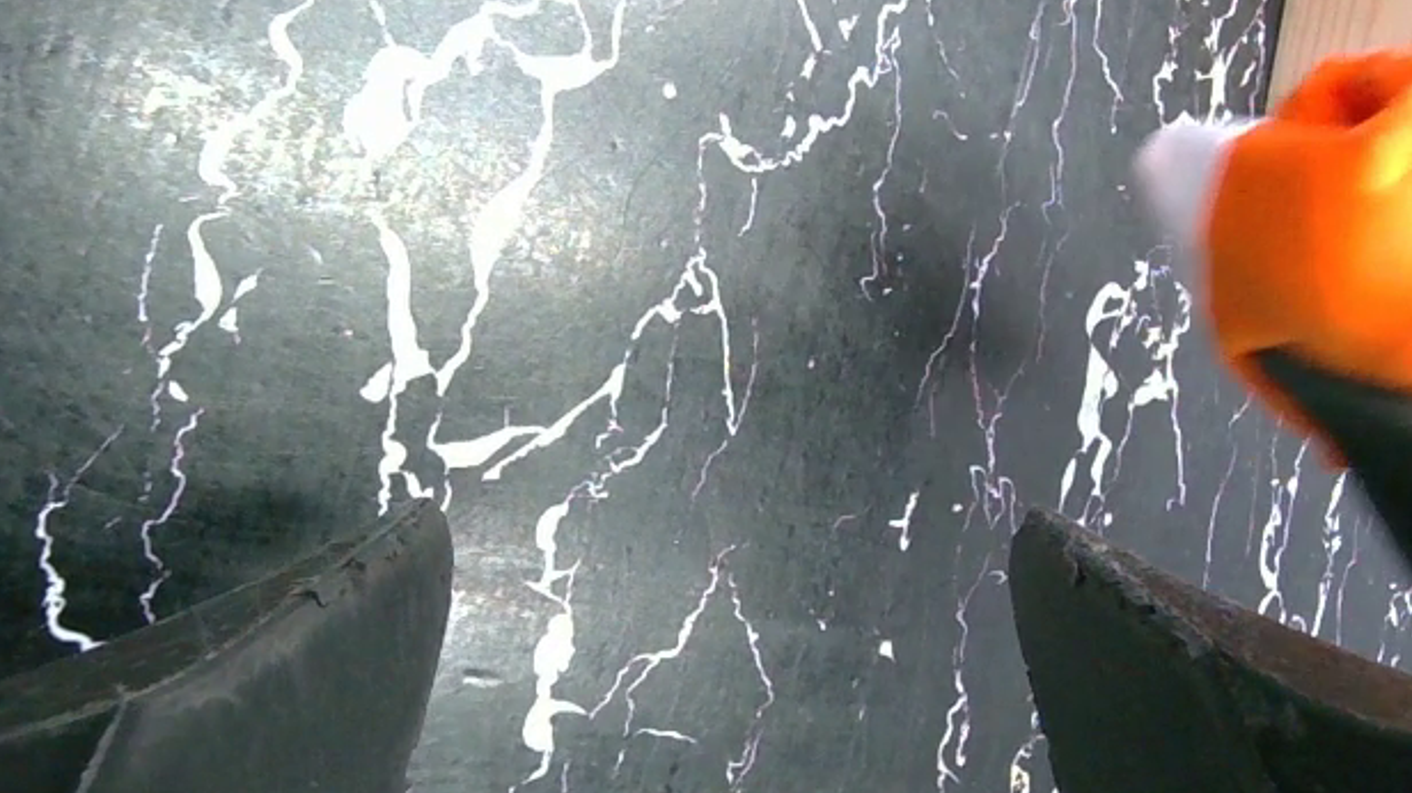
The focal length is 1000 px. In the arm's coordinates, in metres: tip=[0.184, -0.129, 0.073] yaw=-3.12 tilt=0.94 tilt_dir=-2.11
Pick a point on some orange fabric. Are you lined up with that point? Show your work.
Orange fabric: pixel (1371, 269)
Where the gripper would land if lowered vertically: (546, 466)
Offset right in the image ≈ 0.118 m
Offset up in the image ≈ 0.040 m
Image right, in the arm's axes = (cos(yaw), sin(yaw)) = (cos(-3.12), sin(-3.12)) = (-1.000, -0.022)
Image up, in the arm's axes = (-sin(yaw), cos(yaw)) = (0.022, -1.000)
Move = offset right × image right + offset up × image up = 0.118 × (-1.000, -0.022) + 0.040 × (0.022, -1.000) = (-0.117, -0.043) m
New position = tip + move = (0.184, -0.129) + (-0.117, -0.043) = (0.067, -0.172) m
Distance to move = √((-0.117)² + (-0.043)²) = 0.125 m
Lined up (within 0.02 m)? 0.125 ≥ 0.02, so no
